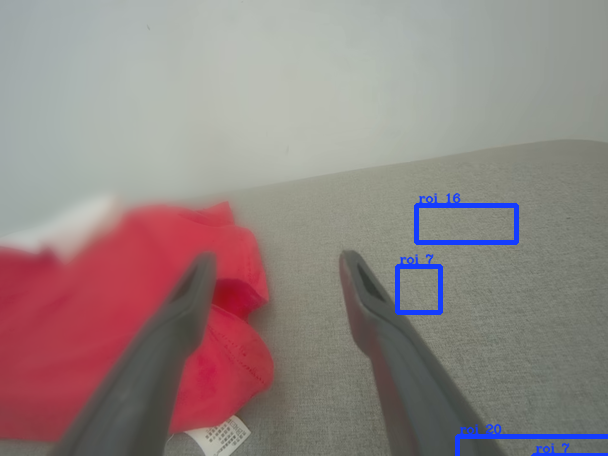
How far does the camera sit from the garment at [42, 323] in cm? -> The depth is 24.8 cm.
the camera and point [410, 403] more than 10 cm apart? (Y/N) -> N
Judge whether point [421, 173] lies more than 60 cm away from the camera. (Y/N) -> N
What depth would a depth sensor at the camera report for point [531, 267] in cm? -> Approximately 22.1 cm.
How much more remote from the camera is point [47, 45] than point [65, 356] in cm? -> About 27.8 cm.
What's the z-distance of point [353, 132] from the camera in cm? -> Somewhere near 55.0 cm.
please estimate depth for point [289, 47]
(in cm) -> Roughly 48.1 cm.
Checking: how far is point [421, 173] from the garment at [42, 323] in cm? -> It comes to 40.8 cm.
